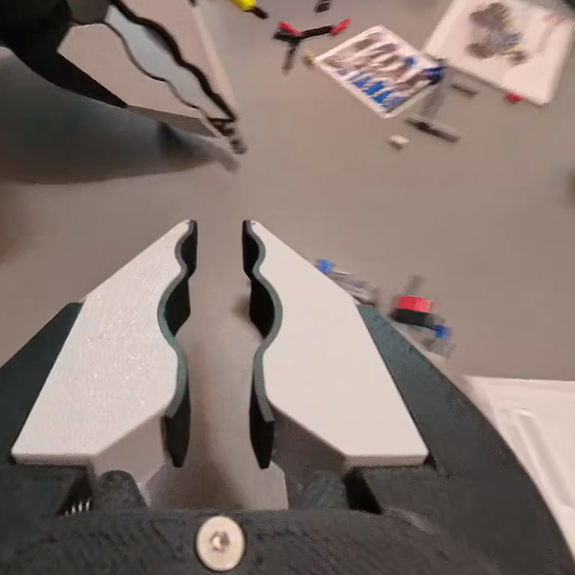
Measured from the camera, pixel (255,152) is 26.9 cm away.
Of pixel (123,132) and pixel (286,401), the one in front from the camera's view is pixel (286,401).
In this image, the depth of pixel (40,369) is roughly 7.1 cm.
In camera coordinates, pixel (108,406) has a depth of 6.8 cm.
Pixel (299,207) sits 26.0 cm from the camera.
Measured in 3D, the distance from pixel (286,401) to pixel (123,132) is 24.3 cm.
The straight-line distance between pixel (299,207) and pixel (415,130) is 12.0 cm.
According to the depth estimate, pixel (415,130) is 31.2 cm from the camera.
